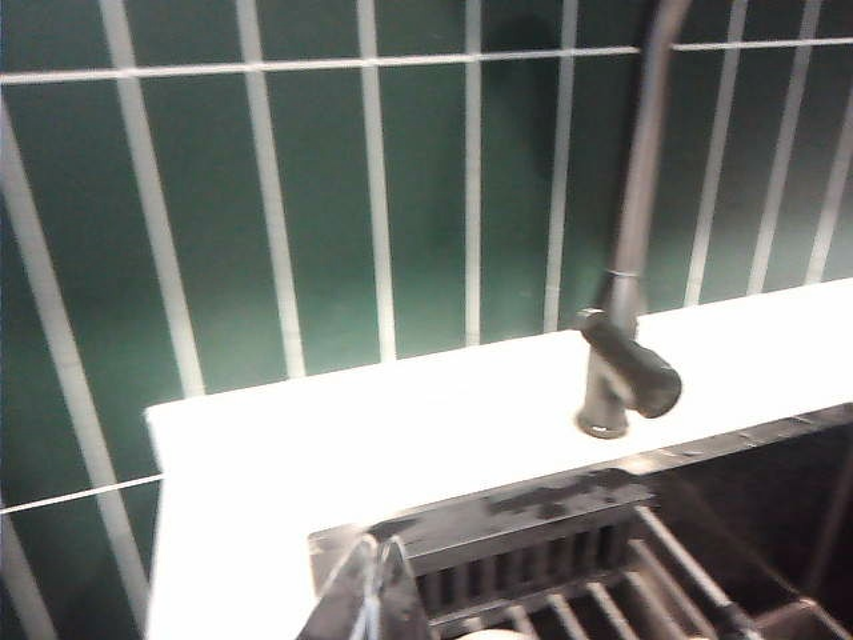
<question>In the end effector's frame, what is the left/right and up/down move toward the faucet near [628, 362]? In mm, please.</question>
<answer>Right: 137 millimeters, down: 146 millimeters.</answer>
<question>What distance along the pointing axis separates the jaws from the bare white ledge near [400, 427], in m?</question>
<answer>Around 0.350 meters.</answer>
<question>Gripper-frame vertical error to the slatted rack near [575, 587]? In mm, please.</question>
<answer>Down: 309 millimeters.</answer>
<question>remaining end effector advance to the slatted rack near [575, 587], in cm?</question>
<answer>Around 23.3 centimeters.</answer>
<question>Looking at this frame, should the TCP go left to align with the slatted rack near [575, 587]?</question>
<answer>No.</answer>
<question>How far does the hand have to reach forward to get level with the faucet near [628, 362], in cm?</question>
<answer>Around 28.6 centimeters.</answer>
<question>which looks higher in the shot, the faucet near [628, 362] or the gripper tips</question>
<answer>The faucet near [628, 362].</answer>
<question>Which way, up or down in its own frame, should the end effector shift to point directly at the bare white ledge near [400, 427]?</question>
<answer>Down.</answer>
